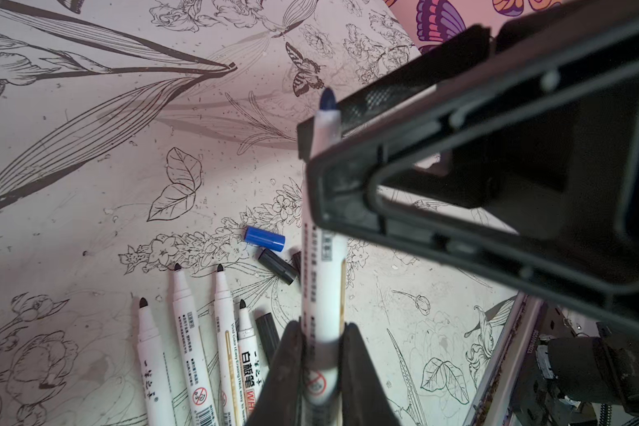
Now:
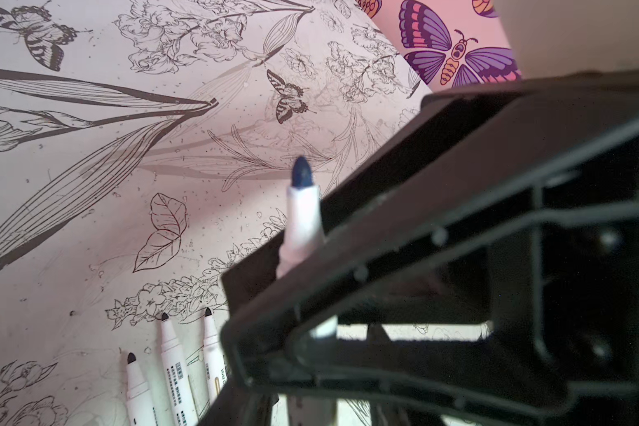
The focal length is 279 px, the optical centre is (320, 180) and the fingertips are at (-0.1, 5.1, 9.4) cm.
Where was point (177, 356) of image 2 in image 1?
[189, 306]
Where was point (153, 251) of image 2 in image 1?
[167, 204]
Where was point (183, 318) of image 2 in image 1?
[195, 272]
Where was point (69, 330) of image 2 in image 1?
[81, 269]
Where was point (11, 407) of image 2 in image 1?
[22, 337]
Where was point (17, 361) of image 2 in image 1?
[29, 293]
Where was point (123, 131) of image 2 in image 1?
[142, 82]
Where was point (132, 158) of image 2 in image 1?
[150, 110]
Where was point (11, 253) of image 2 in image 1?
[26, 187]
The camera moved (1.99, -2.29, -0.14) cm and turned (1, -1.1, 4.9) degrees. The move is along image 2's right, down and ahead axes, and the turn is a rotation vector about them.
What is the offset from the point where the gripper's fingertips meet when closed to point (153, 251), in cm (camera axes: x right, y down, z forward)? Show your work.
In image 1: (167, 204)
Lens distortion: small, but non-square pixels can throw off triangulation
Estimated depth ≈ 22.8 cm
Right of the camera ≈ -13.7 cm
Down from the camera ≈ 5.5 cm
Offset = (right, down, depth) - fingertips = (-13.7, 5.5, 22.8) - (-0.1, 5.1, 9.4) = (-13.6, 0.4, 13.4) cm
Between the fingers? no
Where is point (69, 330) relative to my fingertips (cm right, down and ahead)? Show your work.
In image 1: (81, 269)
Lens distortion: small, but non-square pixels can throw off triangulation
Estimated depth ≈ 18.5 cm
Right of the camera ≈ -16.7 cm
Down from the camera ≈ 9.4 cm
Offset = (right, down, depth) - fingertips = (-16.7, 9.4, 18.5) - (-0.1, 5.1, 9.4) = (-16.6, 4.3, 9.1) cm
Between the fingers? no
